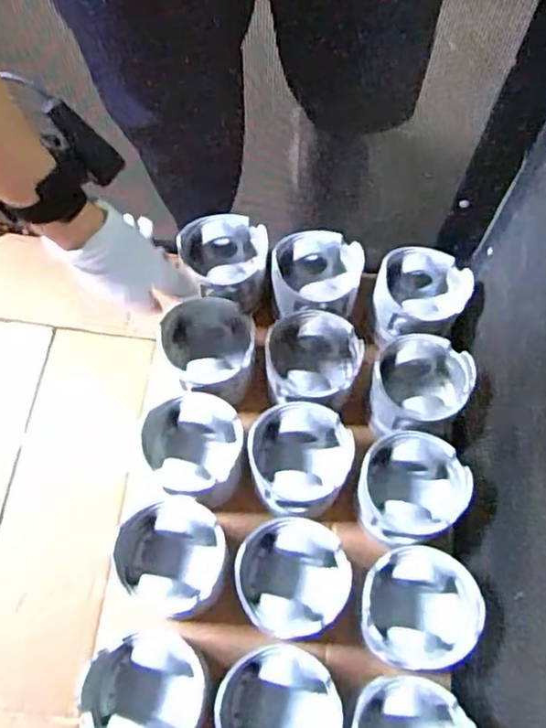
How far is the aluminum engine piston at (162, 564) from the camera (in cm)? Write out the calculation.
Edge pixels: (171, 496), (171, 619)
Actual size: about 11.0 cm
Size in the image = 619 - 496 = 123 px
Focal length: about 620 px
Distance from the camera = focal length * actual size / size in the image = 620 * 11.0 / 123 = 55.4 cm
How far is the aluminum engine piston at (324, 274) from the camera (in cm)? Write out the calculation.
Edge pixels: (270, 273), (363, 273)
Actual size: about 10.0 cm
Size in the image = 363 - 270 = 93 px
Distance from the camera = focal length * actual size / size in the image = 620 * 10.0 / 93 = 66.7 cm
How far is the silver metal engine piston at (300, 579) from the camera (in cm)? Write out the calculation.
Edge pixels: (292, 517), (292, 641)
Actual size: about 10.7 cm
Size in the image = 641 - 517 = 124 px
Distance from the camera = focal length * actual size / size in the image = 620 * 10.7 / 124 = 53.5 cm
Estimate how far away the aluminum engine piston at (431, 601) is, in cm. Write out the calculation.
Edge pixels: (424, 545), (424, 673)
Actual size: about 10.8 cm
Size in the image = 673 - 545 = 128 px
Distance from the camera = focal length * actual size / size in the image = 620 * 10.8 / 128 = 52.3 cm
